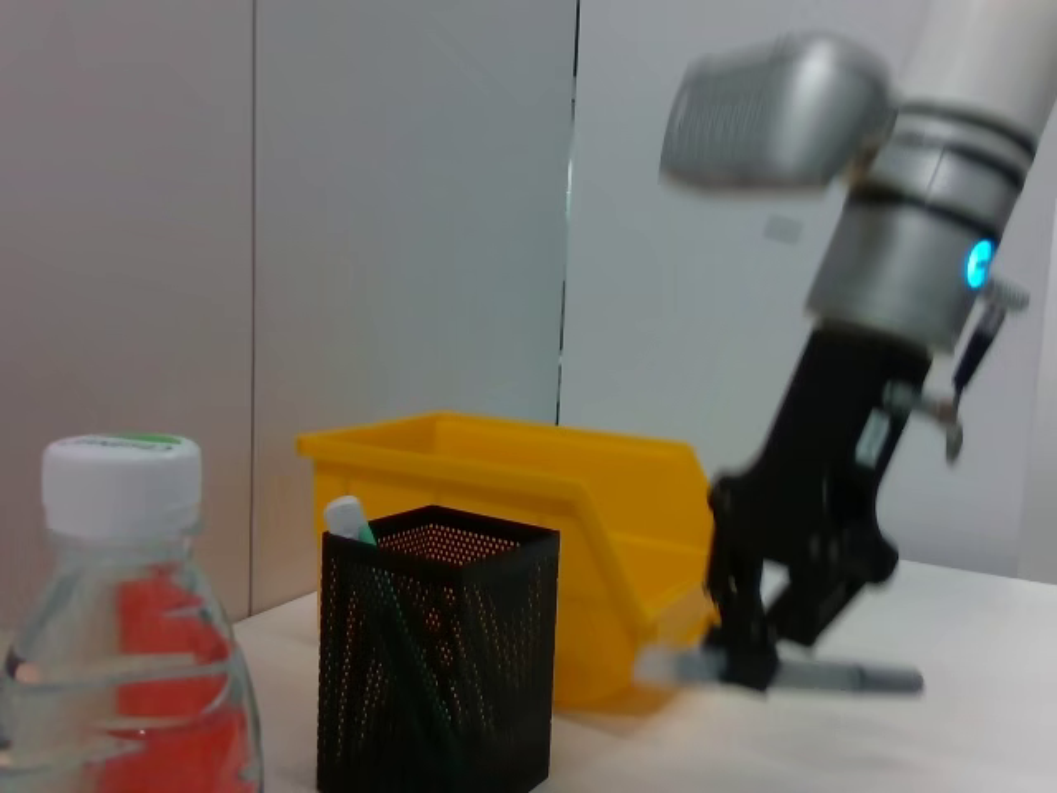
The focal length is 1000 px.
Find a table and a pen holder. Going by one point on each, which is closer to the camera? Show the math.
Table: pixel (826, 744), depth ~ 48.1 cm
Pen holder: pixel (436, 653), depth ~ 37.5 cm
Depths: 37.5 < 48.1
Closer to the camera: pen holder
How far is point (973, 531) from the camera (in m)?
0.805
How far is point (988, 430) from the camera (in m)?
0.792
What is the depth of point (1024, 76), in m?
0.351
